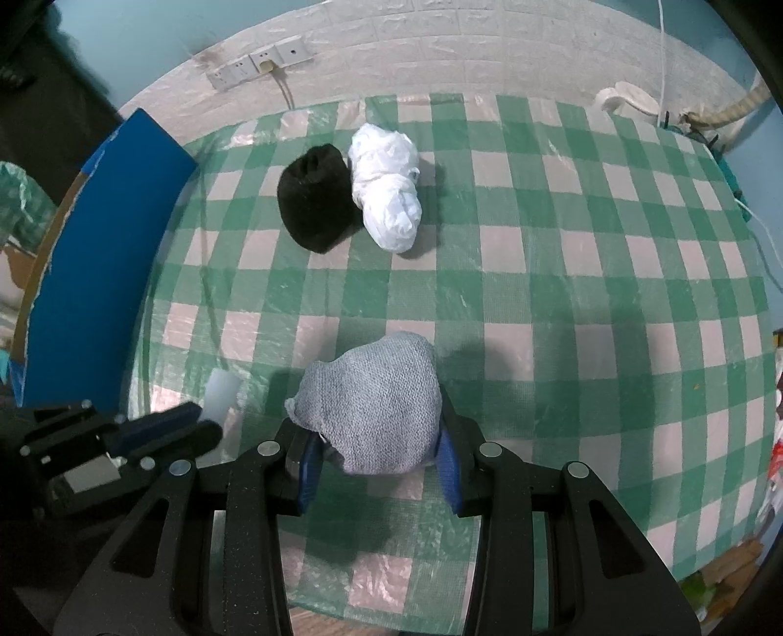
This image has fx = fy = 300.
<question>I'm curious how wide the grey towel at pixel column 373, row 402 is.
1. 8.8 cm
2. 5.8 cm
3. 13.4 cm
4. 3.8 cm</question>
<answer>4</answer>
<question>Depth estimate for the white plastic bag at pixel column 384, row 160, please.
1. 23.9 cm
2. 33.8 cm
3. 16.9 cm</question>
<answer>3</answer>
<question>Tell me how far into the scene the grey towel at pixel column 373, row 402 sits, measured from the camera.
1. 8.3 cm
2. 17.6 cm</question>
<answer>1</answer>
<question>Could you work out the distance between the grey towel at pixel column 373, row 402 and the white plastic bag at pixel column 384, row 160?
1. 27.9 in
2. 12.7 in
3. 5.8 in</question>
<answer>3</answer>
